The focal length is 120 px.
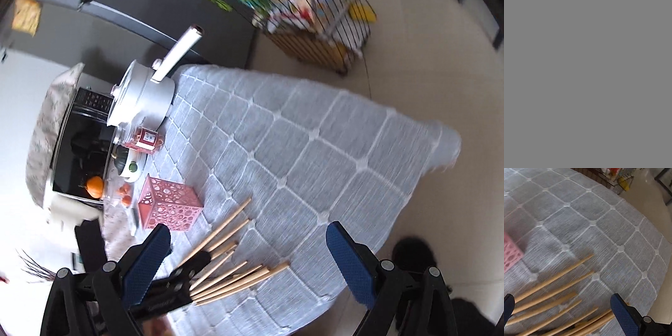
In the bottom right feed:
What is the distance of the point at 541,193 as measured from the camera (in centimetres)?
22.3

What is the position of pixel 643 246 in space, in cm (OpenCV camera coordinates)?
(11.5, -1.4, 22.7)

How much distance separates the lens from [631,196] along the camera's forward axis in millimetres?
770

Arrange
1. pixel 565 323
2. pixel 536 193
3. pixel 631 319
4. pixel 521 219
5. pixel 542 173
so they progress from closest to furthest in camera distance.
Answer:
pixel 631 319 → pixel 565 323 → pixel 521 219 → pixel 536 193 → pixel 542 173

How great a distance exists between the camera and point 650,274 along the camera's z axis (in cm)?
21.1

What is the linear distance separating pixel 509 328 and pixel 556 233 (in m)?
0.184

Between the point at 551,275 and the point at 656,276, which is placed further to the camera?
the point at 656,276

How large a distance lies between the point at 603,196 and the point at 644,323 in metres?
0.253

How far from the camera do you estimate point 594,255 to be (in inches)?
7.79

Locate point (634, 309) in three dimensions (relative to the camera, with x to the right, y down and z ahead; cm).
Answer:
(3.9, 4.3, 8.1)

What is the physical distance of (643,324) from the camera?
0.209ft

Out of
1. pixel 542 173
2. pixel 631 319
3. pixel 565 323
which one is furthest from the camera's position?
pixel 542 173

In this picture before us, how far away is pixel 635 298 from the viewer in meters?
0.190

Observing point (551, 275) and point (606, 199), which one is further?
point (606, 199)

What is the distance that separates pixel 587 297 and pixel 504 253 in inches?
5.43

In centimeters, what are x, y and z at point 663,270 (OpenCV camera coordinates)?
(17.2, 3.6, 22.3)

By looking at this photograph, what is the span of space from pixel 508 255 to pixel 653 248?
0.273 m

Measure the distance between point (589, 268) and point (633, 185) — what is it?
3.160 feet

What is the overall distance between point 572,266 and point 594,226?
84 mm

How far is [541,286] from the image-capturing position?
6.37 inches

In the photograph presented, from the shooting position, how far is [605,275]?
0.191 meters

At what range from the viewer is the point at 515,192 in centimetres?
21.3
